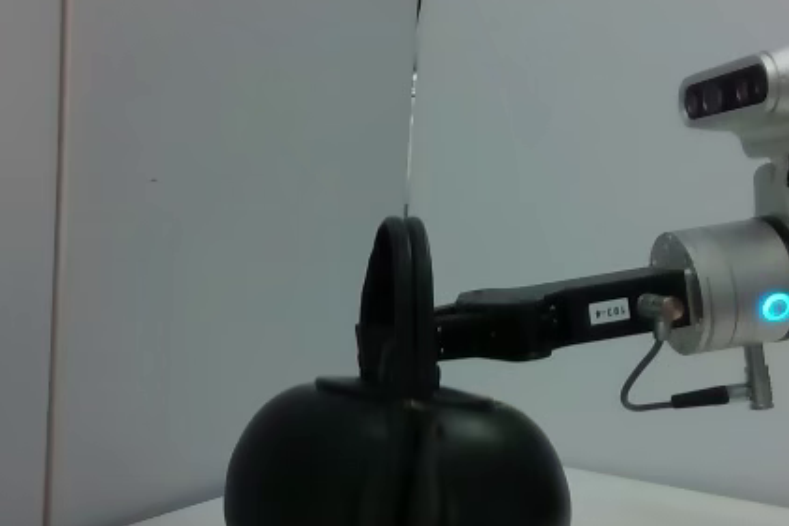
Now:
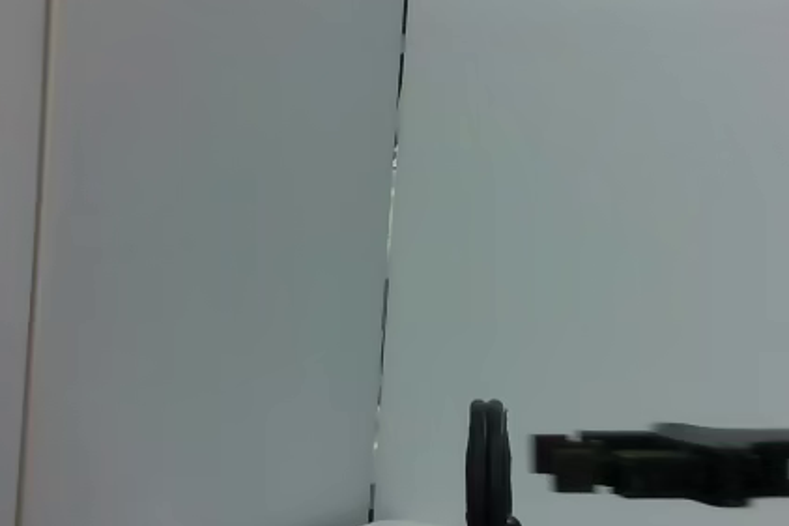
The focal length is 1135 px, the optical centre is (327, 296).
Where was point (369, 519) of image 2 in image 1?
hidden
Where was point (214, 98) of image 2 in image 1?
[233, 22]
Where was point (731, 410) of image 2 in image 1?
hidden
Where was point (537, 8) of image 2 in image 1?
out of view
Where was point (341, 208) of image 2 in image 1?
[361, 134]
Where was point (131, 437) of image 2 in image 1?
[157, 360]
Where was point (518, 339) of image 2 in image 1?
[538, 264]
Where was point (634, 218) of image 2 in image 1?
[656, 140]
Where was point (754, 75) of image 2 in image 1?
out of view
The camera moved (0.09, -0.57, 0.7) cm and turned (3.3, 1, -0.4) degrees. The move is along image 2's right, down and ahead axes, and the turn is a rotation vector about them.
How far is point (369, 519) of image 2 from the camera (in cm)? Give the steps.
Match in image 1: hidden, so can't triangulate
Estimated depth ≈ 96.8 cm
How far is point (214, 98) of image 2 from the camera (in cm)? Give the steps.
Match in image 1: (233, 22)
Lens distortion: small
With the camera's turn undone = (233, 22) rotated by (-3.3, -1, 0.4) degrees = (216, 89)
Shift in y = 89 - 98 = -9 px, too small to triangulate
Estimated depth ≈ 73.7 cm
